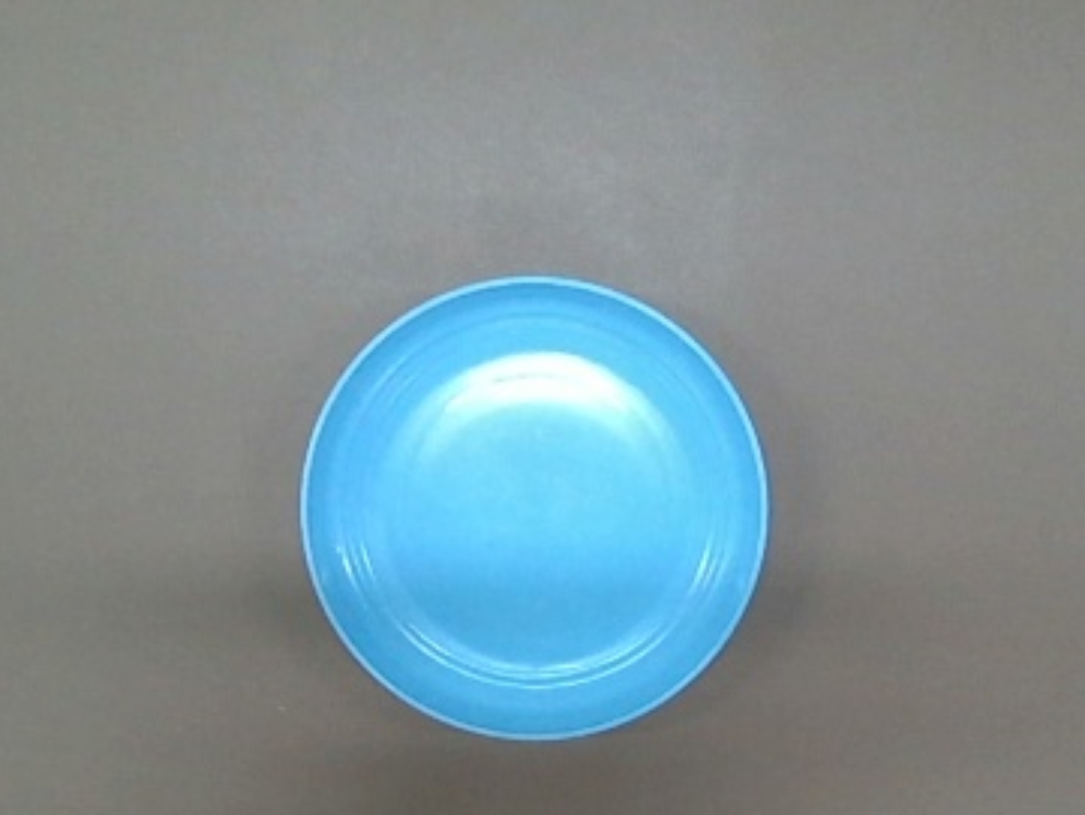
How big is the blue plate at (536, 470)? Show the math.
Actual size: about 19.6 cm
Edges: (302, 508), (764, 508)
Size in the image = 764 - 302 = 462 px
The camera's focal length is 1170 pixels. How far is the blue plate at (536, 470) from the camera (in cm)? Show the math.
Depth = focal length * actual size / size in the image = 1170 * 19.6 / 462 = 49.6 cm
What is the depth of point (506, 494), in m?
0.51
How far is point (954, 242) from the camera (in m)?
0.50
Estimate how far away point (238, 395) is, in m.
0.50
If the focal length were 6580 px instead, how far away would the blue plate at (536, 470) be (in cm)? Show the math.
Depth = focal length * actual size / size in the image = 6580 * 19.6 / 462 = 279.2 cm
